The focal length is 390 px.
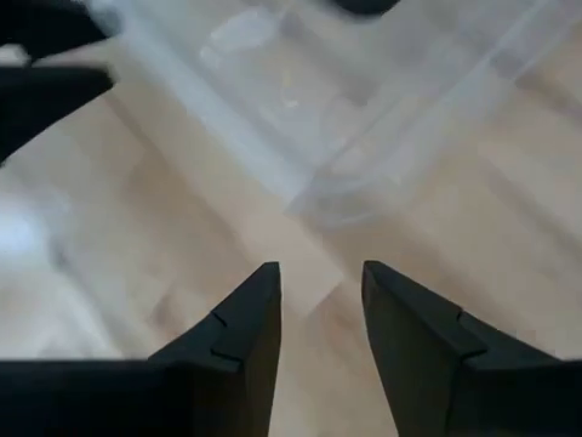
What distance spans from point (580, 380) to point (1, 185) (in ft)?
1.405

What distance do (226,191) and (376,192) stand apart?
0.317ft

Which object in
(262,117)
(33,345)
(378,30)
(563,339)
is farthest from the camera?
(33,345)

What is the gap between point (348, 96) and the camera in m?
0.224

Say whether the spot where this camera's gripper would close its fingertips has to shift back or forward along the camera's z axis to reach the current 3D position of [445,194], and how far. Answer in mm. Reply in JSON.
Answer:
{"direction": "forward", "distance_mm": 92}

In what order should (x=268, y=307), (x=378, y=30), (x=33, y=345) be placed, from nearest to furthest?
(x=268, y=307)
(x=378, y=30)
(x=33, y=345)

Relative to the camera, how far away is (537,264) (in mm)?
185

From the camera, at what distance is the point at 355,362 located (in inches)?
8.56

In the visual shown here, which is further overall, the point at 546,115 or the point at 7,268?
the point at 7,268

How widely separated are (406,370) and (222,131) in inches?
8.26

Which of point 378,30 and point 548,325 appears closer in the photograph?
point 548,325

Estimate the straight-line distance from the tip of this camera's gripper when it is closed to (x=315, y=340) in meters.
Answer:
0.129

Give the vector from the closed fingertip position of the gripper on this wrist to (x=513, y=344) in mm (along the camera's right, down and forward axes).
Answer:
(28, 2, -46)

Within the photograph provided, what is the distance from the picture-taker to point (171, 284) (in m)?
0.269

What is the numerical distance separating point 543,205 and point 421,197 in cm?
5.5

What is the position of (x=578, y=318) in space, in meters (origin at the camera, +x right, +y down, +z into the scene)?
(0.129, 0.045, 0.178)

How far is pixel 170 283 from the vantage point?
0.885 ft

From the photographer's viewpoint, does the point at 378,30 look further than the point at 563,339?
Yes

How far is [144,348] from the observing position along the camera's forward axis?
10.92 inches

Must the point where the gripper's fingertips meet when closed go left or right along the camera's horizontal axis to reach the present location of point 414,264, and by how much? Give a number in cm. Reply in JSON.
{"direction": "right", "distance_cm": 5.6}

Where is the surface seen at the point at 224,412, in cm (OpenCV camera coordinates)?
(-0.8, 2.3, 4.7)

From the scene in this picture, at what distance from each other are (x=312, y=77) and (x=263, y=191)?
7.4 cm

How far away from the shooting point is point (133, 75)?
11.35 inches

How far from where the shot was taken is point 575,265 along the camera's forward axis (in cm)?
17.9

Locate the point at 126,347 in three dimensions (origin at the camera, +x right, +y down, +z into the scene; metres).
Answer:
(-0.121, 0.095, 0.284)

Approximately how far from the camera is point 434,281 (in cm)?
20.3

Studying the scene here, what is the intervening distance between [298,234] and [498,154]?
0.369ft
